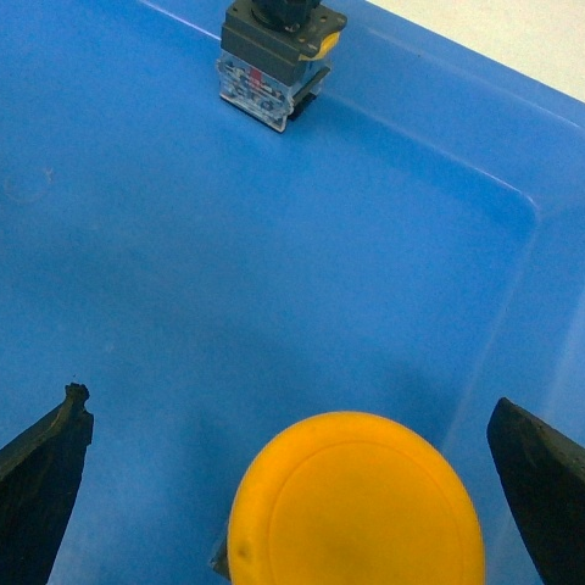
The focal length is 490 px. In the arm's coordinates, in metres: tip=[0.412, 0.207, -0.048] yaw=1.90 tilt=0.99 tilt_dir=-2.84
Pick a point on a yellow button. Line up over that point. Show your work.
Yellow button: pixel (355, 502)
Going straight down, the gripper lands at: (267, 454)
Error right in the image ~ 0.006 m
Error up in the image ~ -0.019 m
Image right, in the arm's axes = (cos(yaw), sin(yaw)) = (cos(1.90), sin(1.90)) = (-0.323, 0.946)
Image up, in the arm's axes = (-sin(yaw), cos(yaw)) = (-0.946, -0.323)
Move = error right * image right + error up * image up = 0.006 * (-0.323, 0.946) + (-0.019) * (-0.946, -0.323) = (0.016, 0.012) m
Target = tip + move = (0.412, 0.207) + (0.016, 0.012) = (0.428, 0.219) m
Length of the move = sqrt(0.016**2 + 0.012**2) = 0.02000 m
Lined up before moving (within 0.02 m)? 0.02000 >= 0.02, so no
